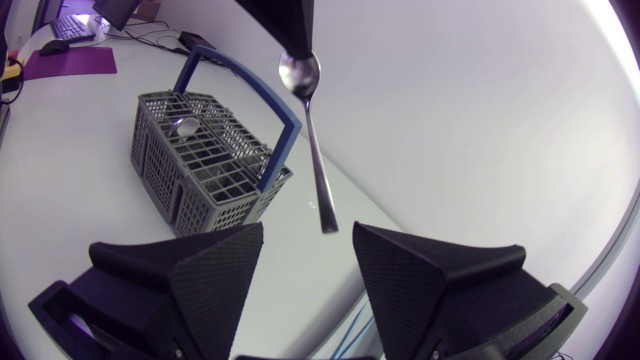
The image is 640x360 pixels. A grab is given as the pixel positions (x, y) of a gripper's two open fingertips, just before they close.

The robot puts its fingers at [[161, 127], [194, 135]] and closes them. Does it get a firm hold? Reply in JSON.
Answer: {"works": false, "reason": "blocked"}

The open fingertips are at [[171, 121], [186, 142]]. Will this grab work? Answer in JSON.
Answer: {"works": true}

